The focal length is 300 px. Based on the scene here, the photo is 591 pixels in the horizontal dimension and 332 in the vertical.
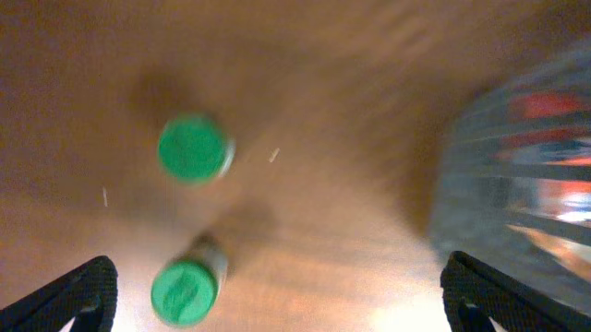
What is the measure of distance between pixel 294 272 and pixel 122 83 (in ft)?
1.116

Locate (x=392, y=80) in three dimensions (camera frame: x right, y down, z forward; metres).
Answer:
(0.130, -0.117, 0.405)

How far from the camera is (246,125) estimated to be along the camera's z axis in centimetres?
39.9

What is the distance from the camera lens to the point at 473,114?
408mm

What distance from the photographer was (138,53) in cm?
39.6

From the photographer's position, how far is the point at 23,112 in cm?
39.2

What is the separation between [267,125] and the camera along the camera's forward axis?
40.0 centimetres

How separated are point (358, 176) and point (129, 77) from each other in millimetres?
332

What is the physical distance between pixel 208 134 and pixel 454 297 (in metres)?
0.274

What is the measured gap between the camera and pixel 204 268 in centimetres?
32.6

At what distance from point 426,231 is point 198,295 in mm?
298

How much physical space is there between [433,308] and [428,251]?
79 millimetres

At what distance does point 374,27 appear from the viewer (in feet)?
1.326

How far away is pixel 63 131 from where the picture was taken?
39.3 centimetres

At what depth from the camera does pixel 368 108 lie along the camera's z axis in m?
0.404

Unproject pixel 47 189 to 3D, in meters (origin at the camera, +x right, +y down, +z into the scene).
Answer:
(-0.330, 0.030, 0.392)

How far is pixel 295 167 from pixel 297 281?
153mm

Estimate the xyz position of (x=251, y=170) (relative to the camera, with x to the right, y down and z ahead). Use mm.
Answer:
(-60, 5, 399)
